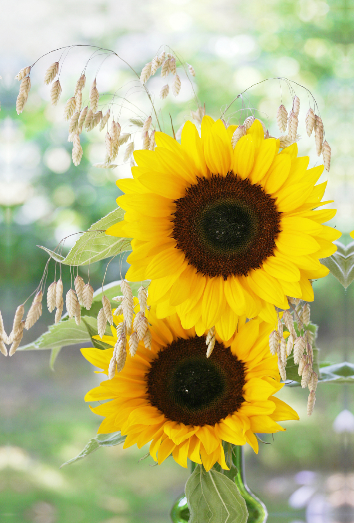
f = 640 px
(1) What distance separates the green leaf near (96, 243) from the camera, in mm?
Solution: 451 millimeters
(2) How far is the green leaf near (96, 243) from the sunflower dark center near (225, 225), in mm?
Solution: 92 millimeters
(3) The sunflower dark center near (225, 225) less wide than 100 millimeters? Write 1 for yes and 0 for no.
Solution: 1
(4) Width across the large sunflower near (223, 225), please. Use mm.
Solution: 151 millimeters
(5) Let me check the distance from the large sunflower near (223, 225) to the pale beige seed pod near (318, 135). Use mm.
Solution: 91 millimeters
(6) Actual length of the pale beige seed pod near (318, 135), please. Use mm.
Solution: 27 millimeters
